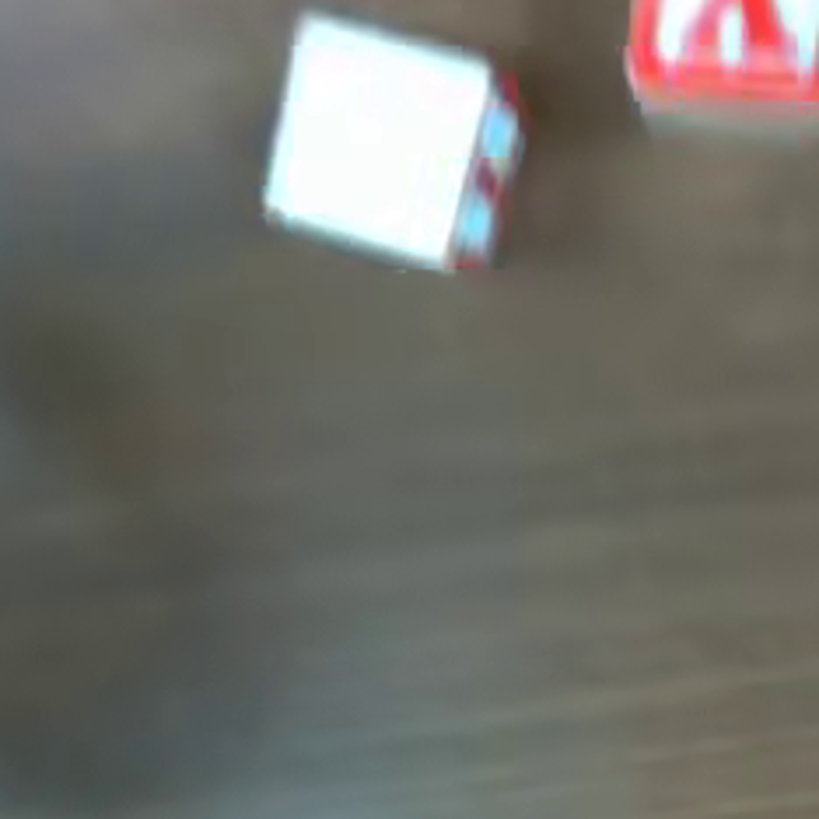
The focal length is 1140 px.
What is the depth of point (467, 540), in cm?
21.9
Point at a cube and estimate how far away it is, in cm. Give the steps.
Pixel: (397, 145)
Opposite edges: (367, 250), (422, 40)
Size in the image = √((422 − 367)² + (250 − 40)²) = 217 px
True size ≈ 3.2 cm
Distance = focal length × true size ÷ size in the image = 1140 × 3.2 ÷ 217 = 16.8 cm
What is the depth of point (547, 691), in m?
0.223
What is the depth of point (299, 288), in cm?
21.5
